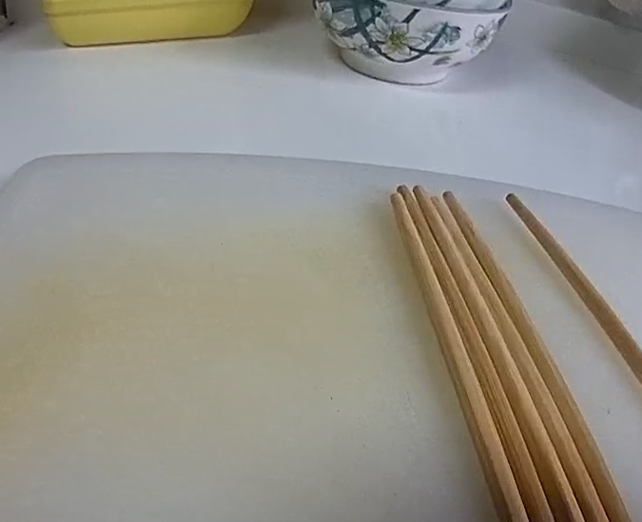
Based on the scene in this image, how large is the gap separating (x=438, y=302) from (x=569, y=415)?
0.170 feet

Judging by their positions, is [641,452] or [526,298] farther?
[526,298]

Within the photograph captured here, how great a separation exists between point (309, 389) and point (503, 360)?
5.6cm

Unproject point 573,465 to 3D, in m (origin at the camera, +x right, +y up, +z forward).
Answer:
(0.067, -0.052, 0.136)

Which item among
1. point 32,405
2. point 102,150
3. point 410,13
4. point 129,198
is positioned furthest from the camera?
point 410,13

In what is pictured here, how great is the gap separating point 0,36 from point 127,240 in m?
0.305

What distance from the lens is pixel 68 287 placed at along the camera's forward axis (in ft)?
0.579

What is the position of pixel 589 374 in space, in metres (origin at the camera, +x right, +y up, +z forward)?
(0.085, -0.033, 0.168)

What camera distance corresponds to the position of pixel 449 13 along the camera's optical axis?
0.910 feet

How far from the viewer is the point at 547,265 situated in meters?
0.204

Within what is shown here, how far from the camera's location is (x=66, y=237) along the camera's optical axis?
0.194 m

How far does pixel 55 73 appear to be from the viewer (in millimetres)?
319

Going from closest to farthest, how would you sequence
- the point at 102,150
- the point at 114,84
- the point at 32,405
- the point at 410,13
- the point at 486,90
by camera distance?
the point at 32,405
the point at 102,150
the point at 410,13
the point at 114,84
the point at 486,90

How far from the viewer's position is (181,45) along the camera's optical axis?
34.9 cm

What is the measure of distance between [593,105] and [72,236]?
32.9cm

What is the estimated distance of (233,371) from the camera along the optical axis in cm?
15.8

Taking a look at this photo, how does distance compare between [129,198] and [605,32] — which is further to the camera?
[605,32]

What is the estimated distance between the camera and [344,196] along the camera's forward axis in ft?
0.719

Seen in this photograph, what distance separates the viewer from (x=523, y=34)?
1.367ft

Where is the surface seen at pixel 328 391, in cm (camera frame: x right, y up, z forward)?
(0.2, -3.5, 15.5)

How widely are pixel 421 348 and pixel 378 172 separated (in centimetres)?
9.0

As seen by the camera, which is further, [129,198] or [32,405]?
[129,198]

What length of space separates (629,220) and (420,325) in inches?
5.09
